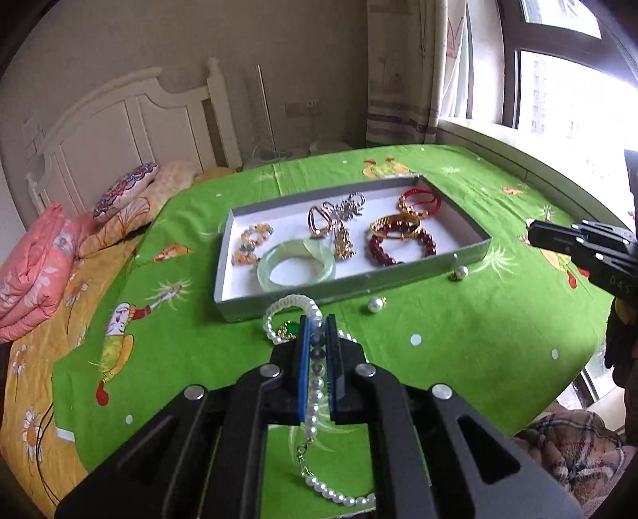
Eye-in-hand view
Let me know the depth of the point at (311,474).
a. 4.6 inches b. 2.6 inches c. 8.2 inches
a.
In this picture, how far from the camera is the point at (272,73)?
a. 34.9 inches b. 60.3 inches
a.
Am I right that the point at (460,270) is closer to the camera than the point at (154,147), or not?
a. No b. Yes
b.
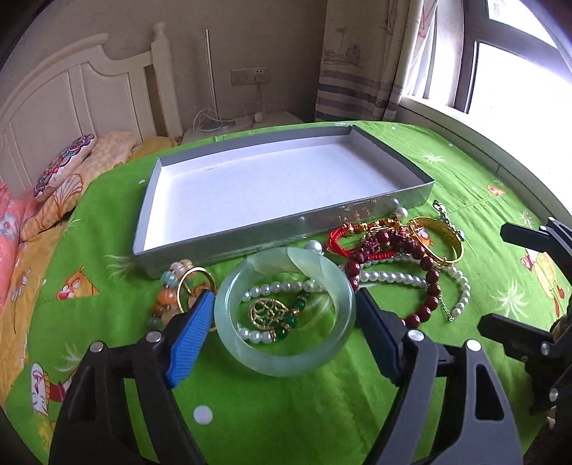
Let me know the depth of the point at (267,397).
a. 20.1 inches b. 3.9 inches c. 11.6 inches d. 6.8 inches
b.
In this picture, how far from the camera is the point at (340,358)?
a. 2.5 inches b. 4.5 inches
b.
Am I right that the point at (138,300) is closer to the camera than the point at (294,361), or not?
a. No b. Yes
a.
